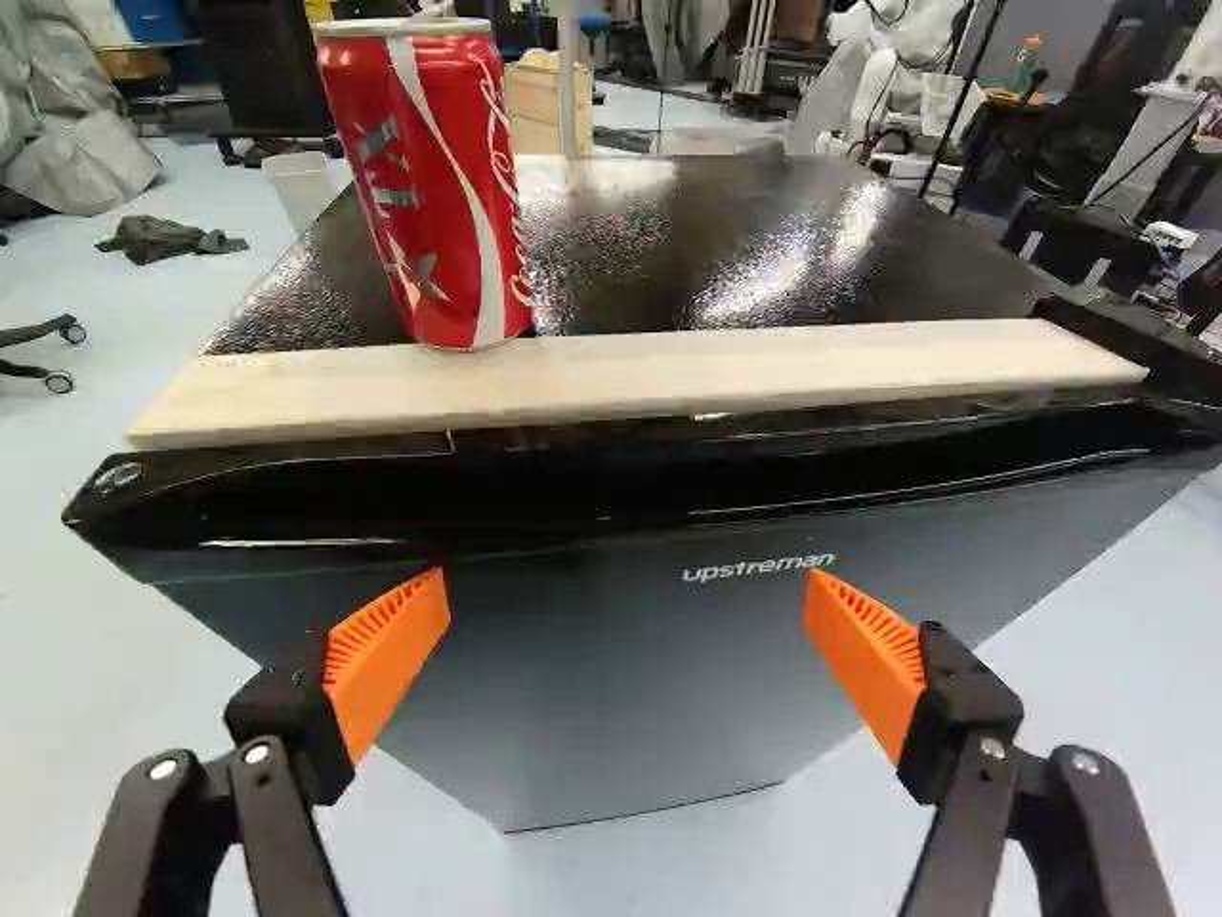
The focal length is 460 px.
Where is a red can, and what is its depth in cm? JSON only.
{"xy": [413, 85], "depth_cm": 13.3}
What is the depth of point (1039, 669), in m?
0.923
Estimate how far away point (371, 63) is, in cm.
13.0
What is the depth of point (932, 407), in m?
0.197
